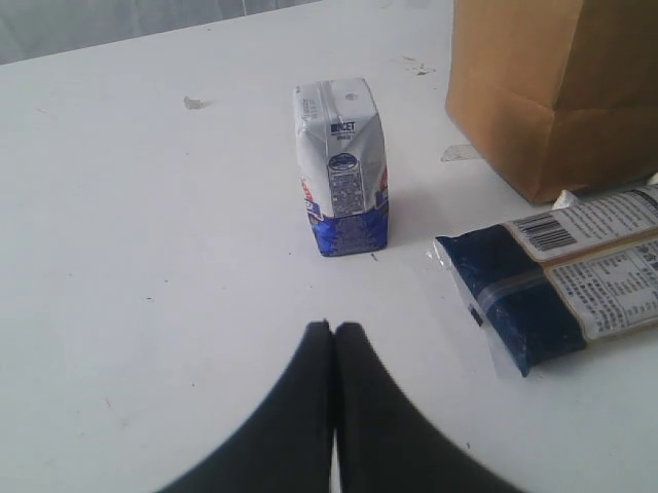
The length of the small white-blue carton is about 0.108 meters.
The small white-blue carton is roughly 0.050 meters across.
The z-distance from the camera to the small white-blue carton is 0.283 meters.
